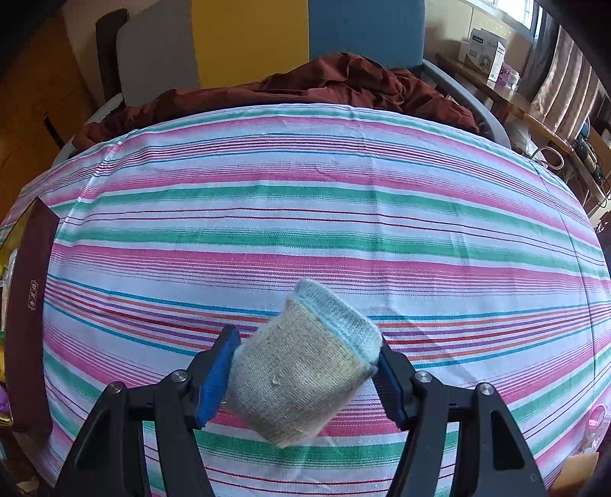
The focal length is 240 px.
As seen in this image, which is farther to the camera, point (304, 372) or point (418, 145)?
point (418, 145)

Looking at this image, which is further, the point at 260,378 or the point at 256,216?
the point at 256,216

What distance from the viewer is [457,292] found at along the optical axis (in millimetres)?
141

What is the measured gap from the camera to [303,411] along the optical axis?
8.2cm

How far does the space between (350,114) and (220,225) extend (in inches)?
8.25

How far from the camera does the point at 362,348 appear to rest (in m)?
0.087

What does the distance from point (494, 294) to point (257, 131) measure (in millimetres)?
273

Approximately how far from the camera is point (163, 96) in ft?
0.810

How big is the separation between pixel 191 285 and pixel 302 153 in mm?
152

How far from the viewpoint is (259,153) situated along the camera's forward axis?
0.671 feet

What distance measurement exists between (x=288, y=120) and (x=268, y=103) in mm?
75

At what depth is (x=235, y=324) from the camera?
13.6cm

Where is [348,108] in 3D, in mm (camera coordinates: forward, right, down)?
(250, 63, -207)

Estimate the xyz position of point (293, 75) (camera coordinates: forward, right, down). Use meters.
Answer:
(0.328, -0.013, -0.355)

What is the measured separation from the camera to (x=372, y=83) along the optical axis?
1.117ft

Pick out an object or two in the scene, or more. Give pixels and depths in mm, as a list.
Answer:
- rolled sock [306,367]: 85 mm

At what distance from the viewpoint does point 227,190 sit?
0.605ft
